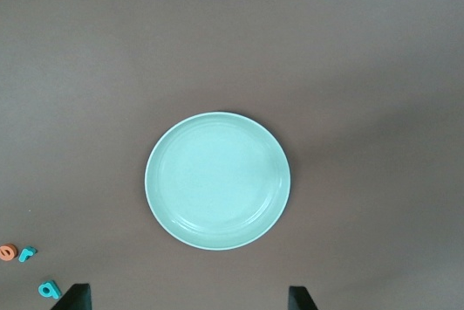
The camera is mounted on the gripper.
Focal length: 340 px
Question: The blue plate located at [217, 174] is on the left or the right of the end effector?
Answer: right

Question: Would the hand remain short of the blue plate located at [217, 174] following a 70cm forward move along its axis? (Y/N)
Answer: N

